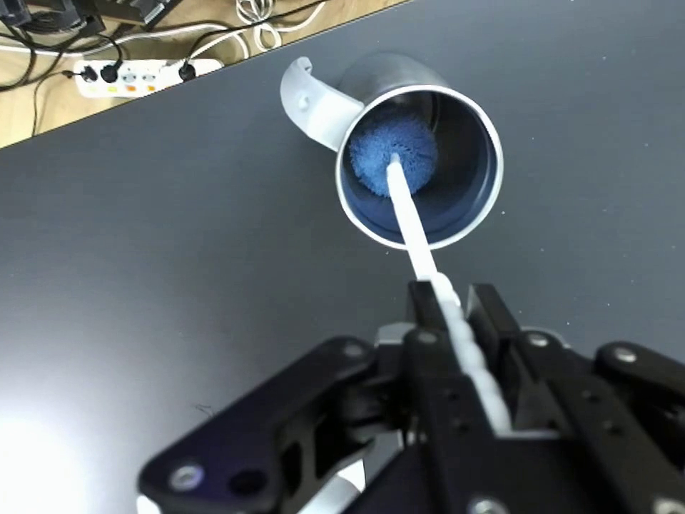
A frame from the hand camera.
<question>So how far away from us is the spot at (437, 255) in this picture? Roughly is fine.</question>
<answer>528 mm.</answer>
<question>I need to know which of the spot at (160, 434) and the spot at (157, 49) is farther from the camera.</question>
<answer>The spot at (157, 49).</answer>
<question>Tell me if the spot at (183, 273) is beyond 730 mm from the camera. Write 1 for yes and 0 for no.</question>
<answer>0</answer>
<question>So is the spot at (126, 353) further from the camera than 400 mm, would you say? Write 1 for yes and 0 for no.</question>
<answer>1</answer>
